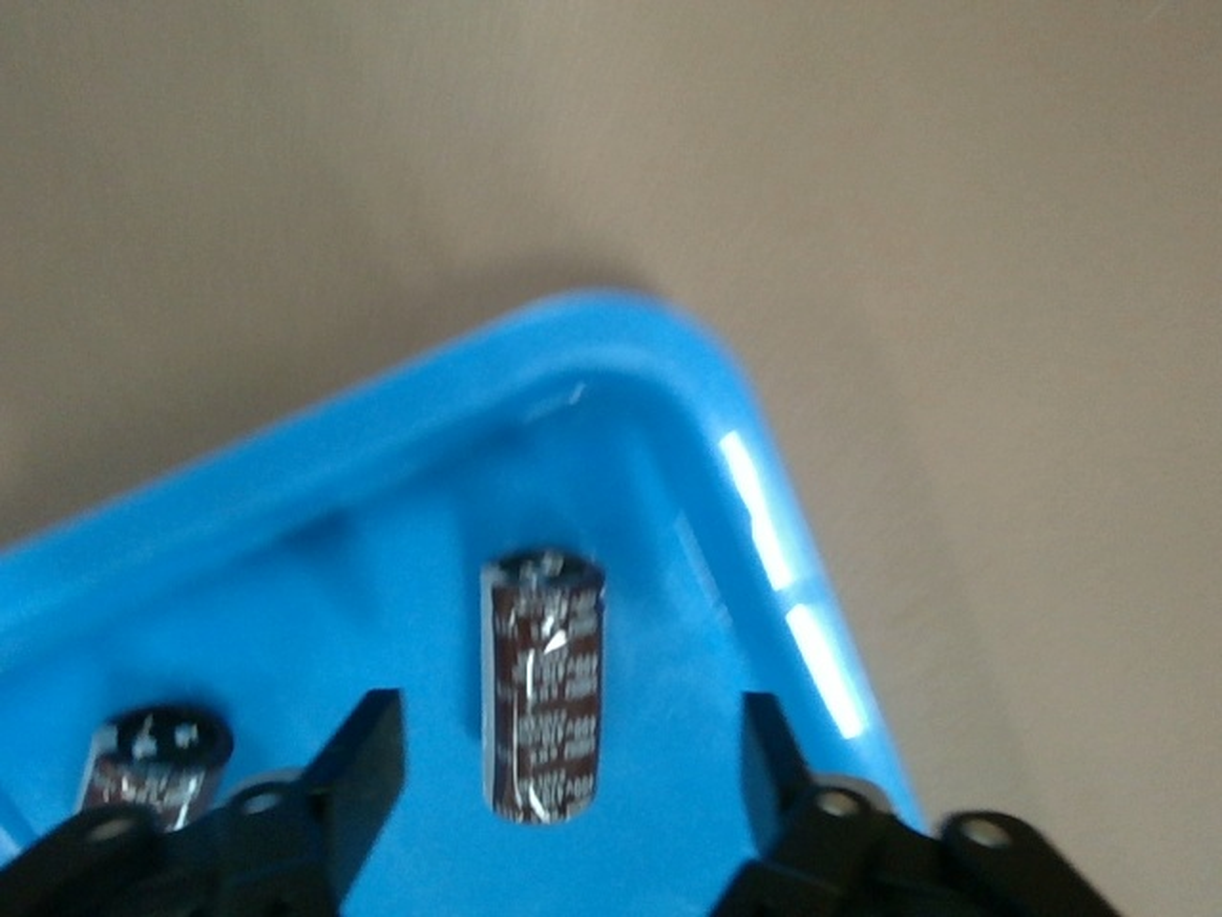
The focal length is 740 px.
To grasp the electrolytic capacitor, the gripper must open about 29 mm.
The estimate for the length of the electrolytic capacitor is 70 mm.
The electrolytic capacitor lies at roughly 179 mm from the camera.
